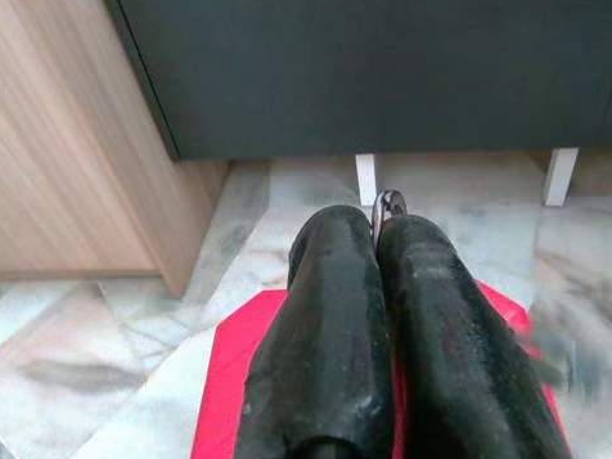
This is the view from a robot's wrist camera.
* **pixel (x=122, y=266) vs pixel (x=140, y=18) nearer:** Pixel (x=140, y=18).
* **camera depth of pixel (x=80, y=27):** 76 cm.
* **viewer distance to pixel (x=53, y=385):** 96 cm.
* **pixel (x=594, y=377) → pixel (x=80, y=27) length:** 95 cm.
